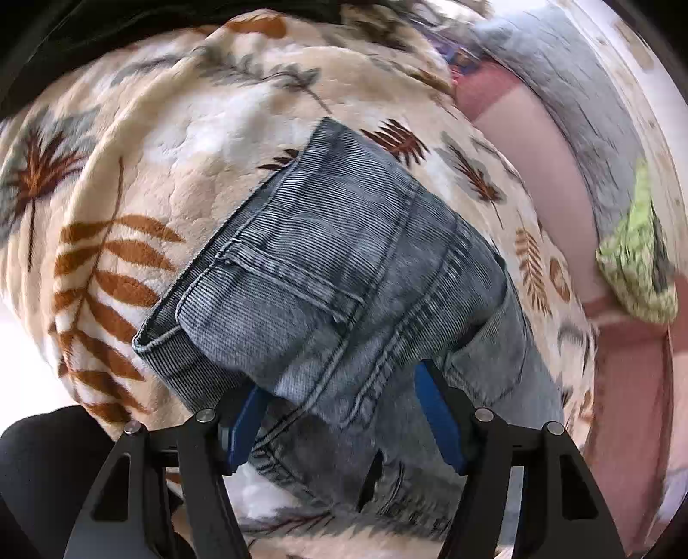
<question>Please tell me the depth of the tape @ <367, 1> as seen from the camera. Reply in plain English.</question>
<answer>I can't tell, because I don't see any tape.</answer>
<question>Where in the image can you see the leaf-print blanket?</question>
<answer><142, 181></answer>
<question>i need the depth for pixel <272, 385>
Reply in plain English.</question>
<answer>Approximately 9.4cm.</answer>
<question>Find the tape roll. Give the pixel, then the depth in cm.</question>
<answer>I don't see the tape roll anywhere in the frame.</answer>
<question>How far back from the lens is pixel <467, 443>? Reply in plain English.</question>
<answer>It's 6.3cm away.</answer>
